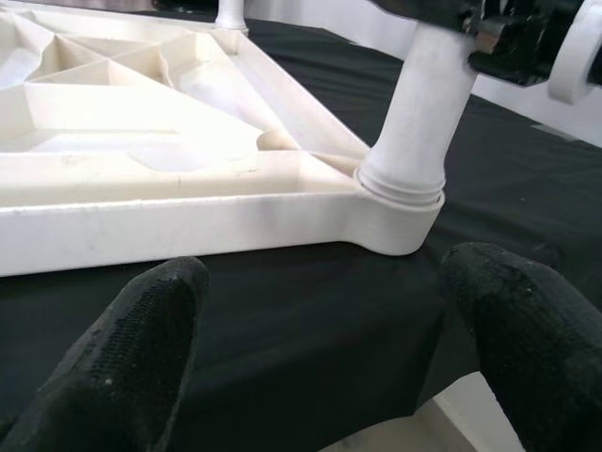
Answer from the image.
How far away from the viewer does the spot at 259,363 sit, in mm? 165 mm
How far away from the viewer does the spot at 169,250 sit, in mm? 192 mm
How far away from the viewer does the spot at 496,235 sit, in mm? 283 mm
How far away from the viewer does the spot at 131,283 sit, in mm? 79 mm
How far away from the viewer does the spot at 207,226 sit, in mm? 194 mm
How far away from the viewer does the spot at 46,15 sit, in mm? 483 mm
